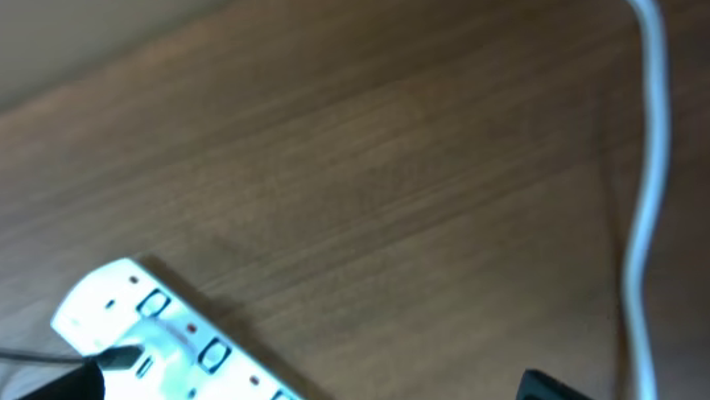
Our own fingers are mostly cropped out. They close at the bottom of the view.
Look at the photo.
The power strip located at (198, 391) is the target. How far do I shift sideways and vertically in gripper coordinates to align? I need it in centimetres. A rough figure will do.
7 centimetres left / 13 centimetres down.
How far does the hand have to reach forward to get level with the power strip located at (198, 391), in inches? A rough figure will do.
5 inches.
